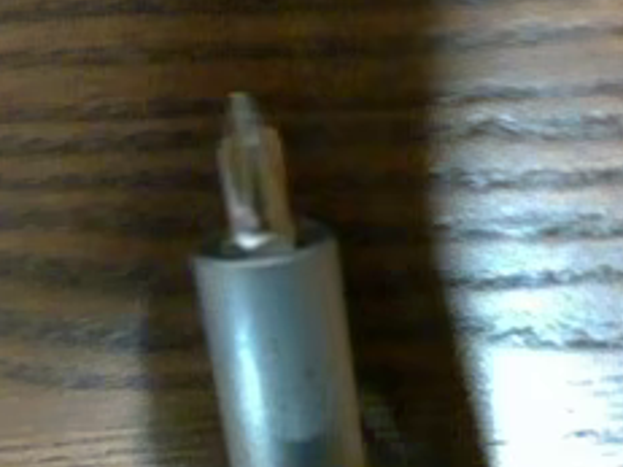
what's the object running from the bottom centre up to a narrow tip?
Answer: A screwdriver with a cross-shaped tip
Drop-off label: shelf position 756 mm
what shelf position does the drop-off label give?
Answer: 756 mm
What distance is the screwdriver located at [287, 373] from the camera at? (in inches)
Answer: About 2.8 inches
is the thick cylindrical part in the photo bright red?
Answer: No, it's silver-grey.
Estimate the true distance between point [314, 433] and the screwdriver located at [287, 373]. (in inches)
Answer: About 0.2 inches
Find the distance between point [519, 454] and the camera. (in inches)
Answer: About 3.9 inches
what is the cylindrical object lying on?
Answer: It's lying on a brown wood-grain surface.
